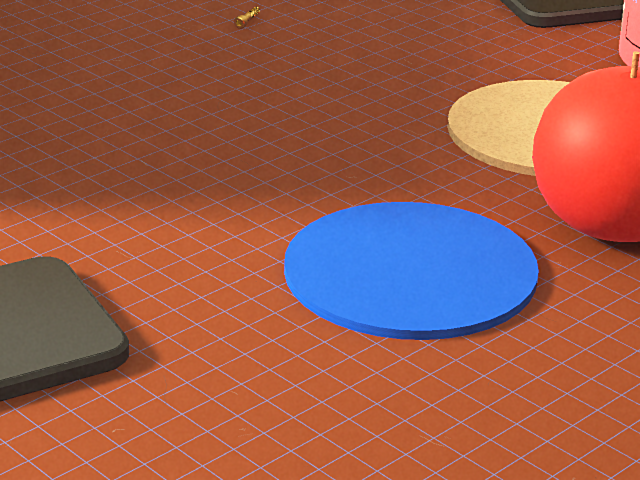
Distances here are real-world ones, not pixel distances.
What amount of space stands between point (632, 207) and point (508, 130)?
12.3 centimetres

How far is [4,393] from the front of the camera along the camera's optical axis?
569 mm

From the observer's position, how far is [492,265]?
0.648m

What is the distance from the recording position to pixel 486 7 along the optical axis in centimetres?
88.9

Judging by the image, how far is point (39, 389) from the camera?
575 mm

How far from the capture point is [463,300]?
2.052ft

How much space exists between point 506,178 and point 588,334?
0.404ft

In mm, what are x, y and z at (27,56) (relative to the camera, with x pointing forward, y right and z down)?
(823, -142, -89)

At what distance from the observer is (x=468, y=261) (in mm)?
650

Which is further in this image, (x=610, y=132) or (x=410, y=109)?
(x=410, y=109)

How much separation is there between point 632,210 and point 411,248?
3.38 inches

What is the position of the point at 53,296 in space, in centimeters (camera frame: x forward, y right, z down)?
(61.5, -9.7, 2.1)

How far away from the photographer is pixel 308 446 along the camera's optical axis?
1.813 feet

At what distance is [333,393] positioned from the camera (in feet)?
1.900

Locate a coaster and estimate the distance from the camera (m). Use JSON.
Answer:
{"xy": [411, 270], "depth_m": 0.644}

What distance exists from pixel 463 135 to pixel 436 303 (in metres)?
0.143

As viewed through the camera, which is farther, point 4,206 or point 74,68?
point 74,68

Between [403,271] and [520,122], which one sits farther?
[520,122]
